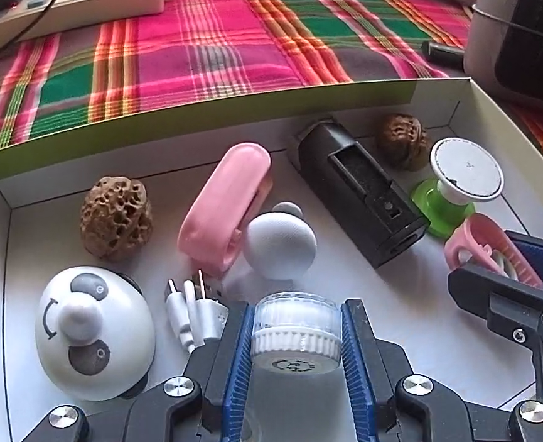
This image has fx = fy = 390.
What's the depth to the surface at (516, 356) (mm)?
126 millimeters.
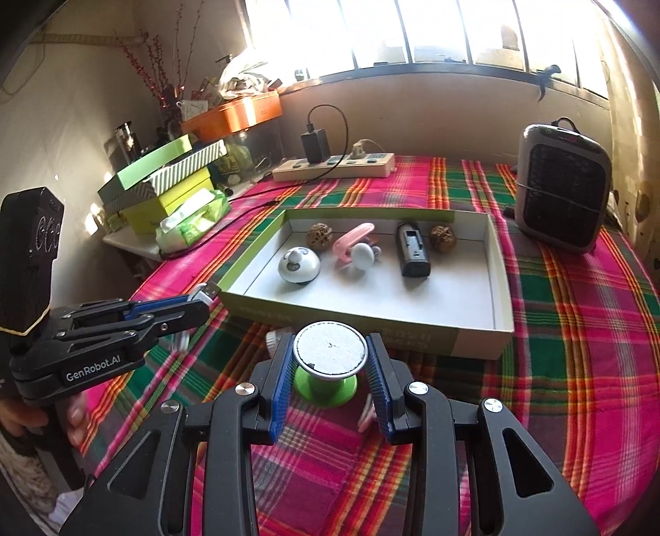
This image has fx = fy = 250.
What's the depth to the surface at (454, 184) (mm)?
358 millimeters.
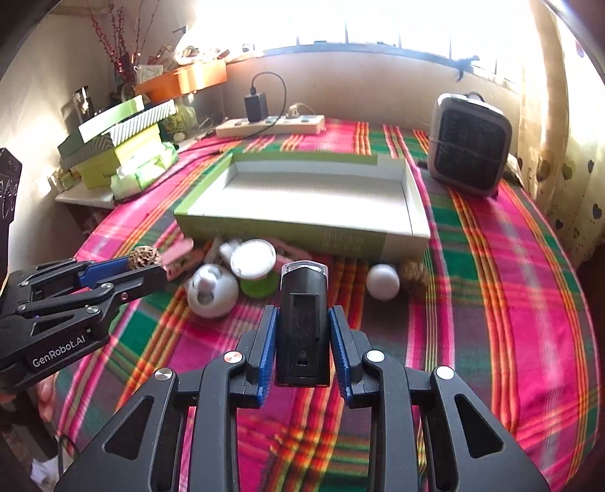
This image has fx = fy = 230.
What's the depth to the surface at (466, 261) (mm)?
186 millimeters.
